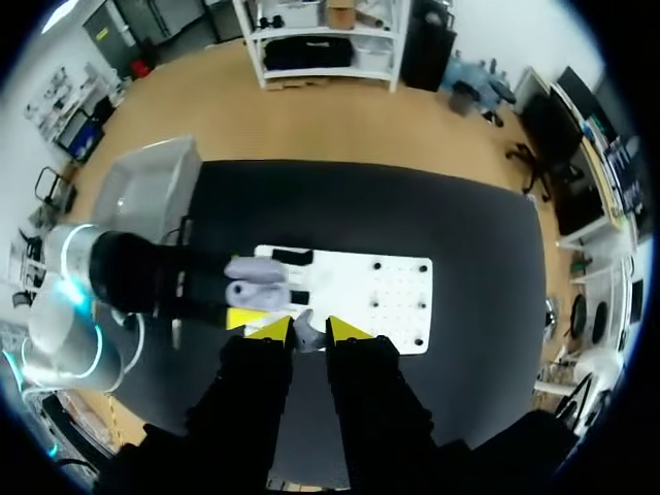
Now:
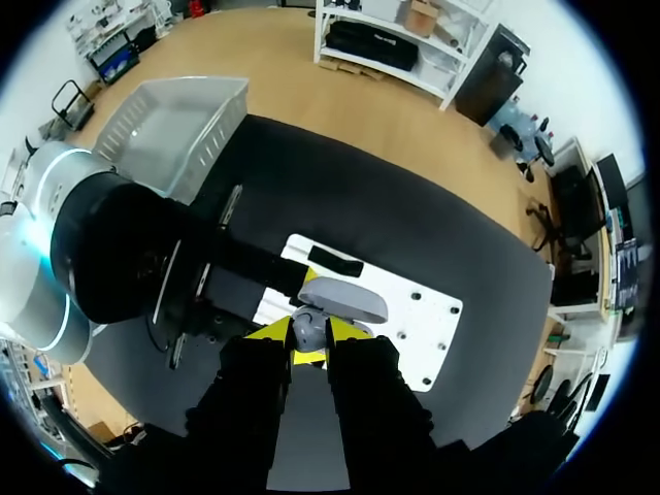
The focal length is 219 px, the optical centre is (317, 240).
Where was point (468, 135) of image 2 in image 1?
[425, 105]
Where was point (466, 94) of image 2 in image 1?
[410, 67]
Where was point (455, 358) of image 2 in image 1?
[442, 314]
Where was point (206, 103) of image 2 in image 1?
[166, 164]
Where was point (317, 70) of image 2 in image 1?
[266, 95]
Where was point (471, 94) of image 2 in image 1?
[414, 65]
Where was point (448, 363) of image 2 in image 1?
[436, 321]
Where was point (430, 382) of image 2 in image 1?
[423, 342]
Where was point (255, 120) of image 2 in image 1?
[210, 165]
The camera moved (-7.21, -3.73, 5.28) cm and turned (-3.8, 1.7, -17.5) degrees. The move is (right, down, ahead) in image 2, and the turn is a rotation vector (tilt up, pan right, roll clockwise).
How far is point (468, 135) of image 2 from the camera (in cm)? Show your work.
Match in image 1: (425, 105)
Lens distortion: too large to triangulate
Depth by eye ≈ 134.2 cm
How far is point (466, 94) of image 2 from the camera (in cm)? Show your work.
Match in image 1: (410, 67)
Lens distortion: too large to triangulate
Depth by eye ≈ 121.9 cm
